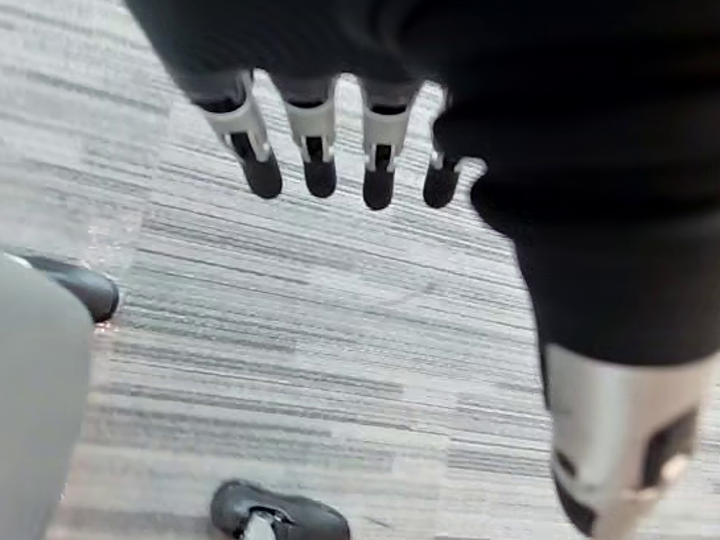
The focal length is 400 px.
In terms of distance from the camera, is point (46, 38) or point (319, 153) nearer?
point (319, 153)

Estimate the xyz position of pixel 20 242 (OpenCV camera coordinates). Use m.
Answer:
(-0.371, -0.030, 0.452)

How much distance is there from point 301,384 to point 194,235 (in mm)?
223

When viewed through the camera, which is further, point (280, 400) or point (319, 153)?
point (280, 400)

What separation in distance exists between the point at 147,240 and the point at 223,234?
0.084 meters

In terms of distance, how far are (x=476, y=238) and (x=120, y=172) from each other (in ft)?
1.485

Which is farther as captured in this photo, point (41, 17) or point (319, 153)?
point (41, 17)

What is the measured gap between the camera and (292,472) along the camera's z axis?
490 millimetres

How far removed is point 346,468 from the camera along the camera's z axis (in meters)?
0.503

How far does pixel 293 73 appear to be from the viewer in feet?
0.255

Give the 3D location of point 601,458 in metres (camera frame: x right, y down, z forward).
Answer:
(0.040, 0.031, 0.064)

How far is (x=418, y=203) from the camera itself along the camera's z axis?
54.5 centimetres

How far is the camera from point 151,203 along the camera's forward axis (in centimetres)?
47.9

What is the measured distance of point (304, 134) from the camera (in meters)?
0.153

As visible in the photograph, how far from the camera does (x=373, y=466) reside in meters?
0.510

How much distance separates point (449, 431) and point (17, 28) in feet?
2.327

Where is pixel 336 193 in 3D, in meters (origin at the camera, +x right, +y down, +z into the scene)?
(-0.031, -0.099, 0.524)

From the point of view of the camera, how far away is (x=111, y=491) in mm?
454

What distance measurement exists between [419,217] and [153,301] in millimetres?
346

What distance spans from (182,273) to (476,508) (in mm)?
494

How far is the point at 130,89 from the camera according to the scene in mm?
484
